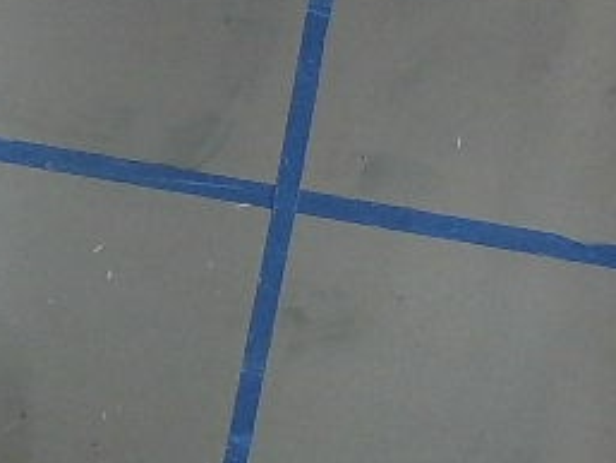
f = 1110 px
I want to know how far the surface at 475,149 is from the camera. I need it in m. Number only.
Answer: 0.470
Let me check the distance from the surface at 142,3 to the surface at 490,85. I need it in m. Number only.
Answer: 0.146
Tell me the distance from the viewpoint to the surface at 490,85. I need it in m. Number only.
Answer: 0.469
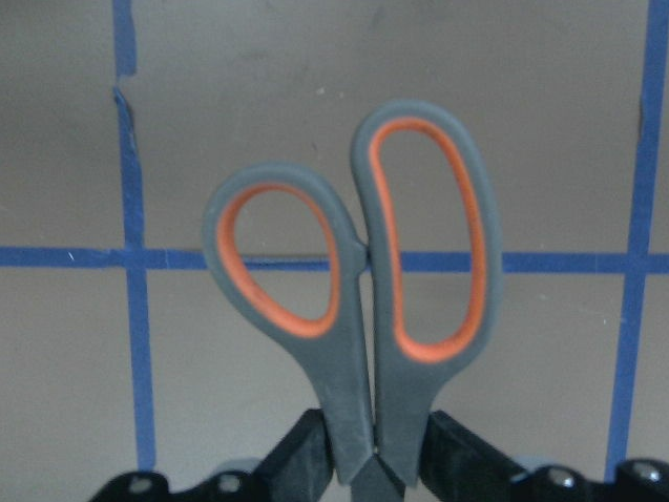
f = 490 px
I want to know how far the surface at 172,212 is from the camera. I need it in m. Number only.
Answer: 0.232
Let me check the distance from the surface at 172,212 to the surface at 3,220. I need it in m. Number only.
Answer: 0.083
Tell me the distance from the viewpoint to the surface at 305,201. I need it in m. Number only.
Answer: 0.222
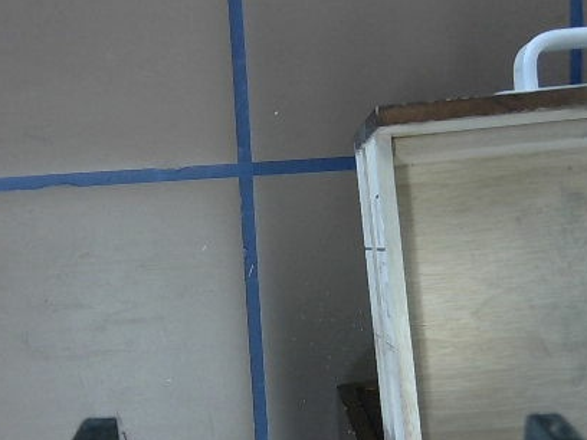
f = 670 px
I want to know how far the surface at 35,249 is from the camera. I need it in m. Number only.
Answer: 0.477
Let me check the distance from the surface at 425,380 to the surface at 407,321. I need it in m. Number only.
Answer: 0.046
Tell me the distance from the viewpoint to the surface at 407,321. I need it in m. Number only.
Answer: 0.348
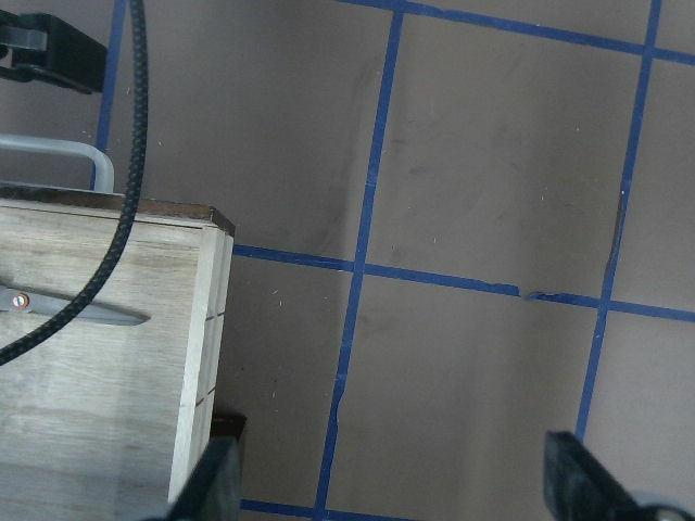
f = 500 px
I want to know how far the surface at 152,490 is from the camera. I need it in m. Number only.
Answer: 0.342
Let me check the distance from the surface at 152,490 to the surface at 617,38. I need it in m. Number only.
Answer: 0.539
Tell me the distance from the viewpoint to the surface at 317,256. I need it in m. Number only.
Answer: 0.463
